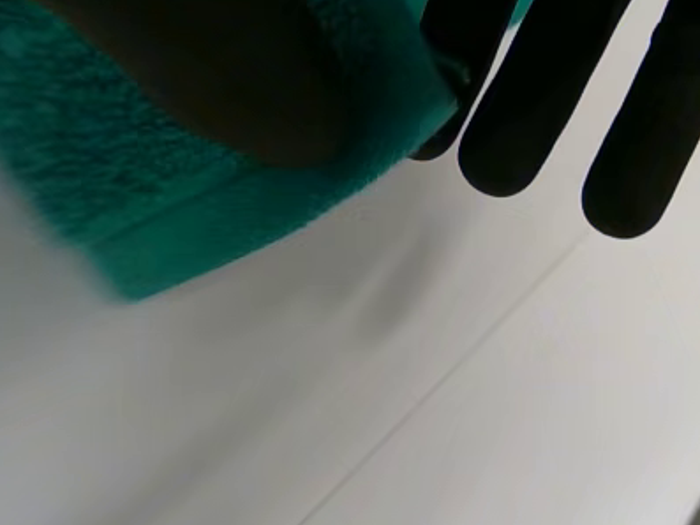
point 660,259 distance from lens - 30.1 cm
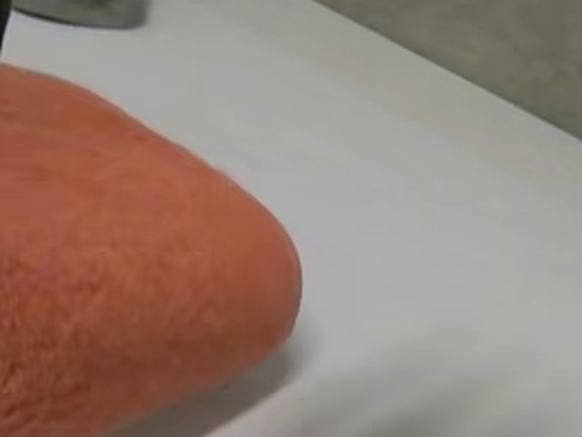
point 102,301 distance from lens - 19.4 cm
